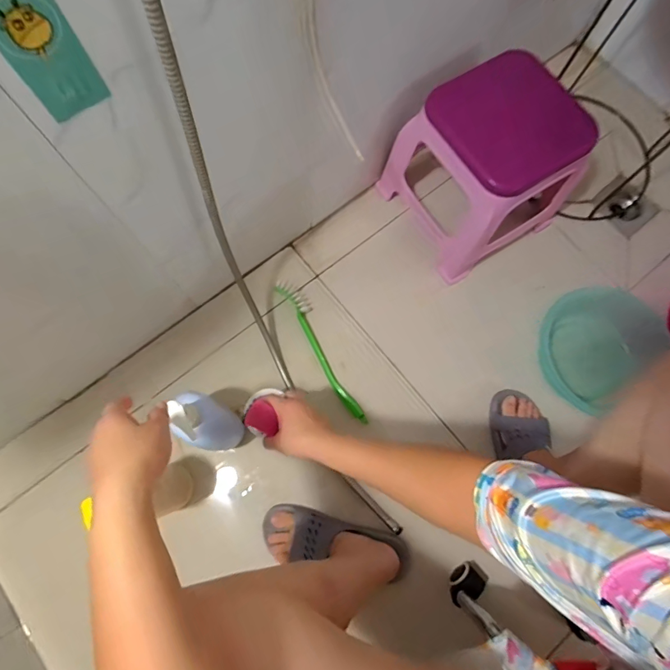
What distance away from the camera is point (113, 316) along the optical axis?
80.2 centimetres

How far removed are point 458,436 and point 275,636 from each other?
56.8 centimetres

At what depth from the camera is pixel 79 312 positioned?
0.763 metres

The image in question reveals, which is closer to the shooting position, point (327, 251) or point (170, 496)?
point (170, 496)

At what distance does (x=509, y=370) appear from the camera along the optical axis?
1.250 m

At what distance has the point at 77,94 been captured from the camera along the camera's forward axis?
384 mm

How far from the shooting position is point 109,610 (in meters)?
0.280

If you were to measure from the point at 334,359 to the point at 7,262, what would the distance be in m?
0.587

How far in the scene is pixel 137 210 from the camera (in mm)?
551

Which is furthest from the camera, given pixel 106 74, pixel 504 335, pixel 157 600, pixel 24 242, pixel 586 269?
pixel 504 335

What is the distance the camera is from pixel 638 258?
1032 millimetres

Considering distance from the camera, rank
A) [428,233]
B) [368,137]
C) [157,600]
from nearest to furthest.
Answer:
[157,600] → [368,137] → [428,233]

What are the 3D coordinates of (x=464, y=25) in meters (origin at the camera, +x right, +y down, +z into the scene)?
(0.259, -0.620, 0.823)

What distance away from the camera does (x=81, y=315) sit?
76.8 centimetres

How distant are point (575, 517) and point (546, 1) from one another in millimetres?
976

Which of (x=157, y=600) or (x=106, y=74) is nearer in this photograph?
(x=157, y=600)

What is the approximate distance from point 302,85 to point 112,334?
57.9cm

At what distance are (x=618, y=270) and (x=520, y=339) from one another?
31.0 centimetres

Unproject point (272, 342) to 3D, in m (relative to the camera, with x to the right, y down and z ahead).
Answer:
(-0.129, 0.016, 0.855)

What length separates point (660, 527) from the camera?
0.262m

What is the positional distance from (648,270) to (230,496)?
3.729 feet

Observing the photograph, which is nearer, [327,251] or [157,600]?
[157,600]

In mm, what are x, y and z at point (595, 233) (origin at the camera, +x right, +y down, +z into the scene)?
(619, -241, 976)
